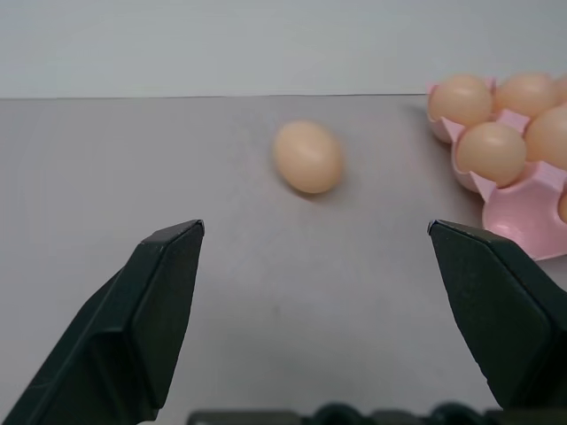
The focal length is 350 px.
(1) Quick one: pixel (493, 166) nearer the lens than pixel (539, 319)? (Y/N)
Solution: N
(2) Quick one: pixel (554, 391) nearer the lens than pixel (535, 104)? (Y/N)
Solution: Y
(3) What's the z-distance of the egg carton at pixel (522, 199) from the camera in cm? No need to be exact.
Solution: 21
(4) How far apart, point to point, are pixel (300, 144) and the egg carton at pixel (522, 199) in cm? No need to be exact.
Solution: 14
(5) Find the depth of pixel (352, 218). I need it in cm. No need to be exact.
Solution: 22
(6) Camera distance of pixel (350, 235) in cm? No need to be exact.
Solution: 21
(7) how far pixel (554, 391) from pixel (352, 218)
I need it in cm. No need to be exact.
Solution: 16
